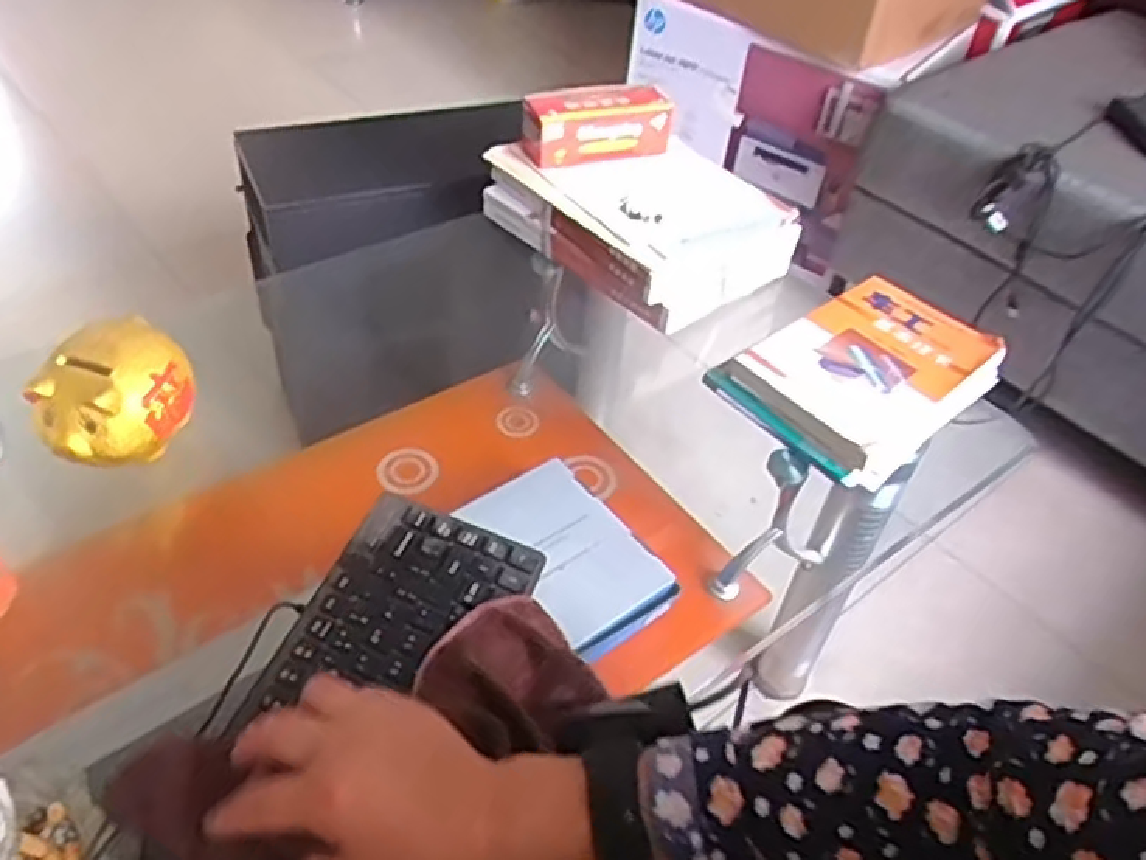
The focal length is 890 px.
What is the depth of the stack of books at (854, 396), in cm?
80.9
